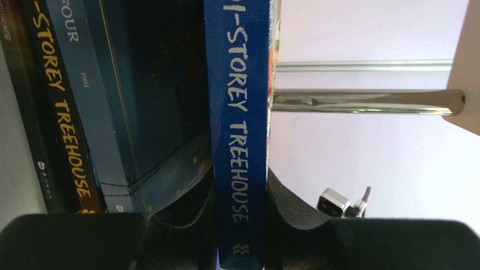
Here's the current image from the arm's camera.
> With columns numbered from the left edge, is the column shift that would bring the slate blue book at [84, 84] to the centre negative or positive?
positive
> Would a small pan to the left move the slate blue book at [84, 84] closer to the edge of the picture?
no
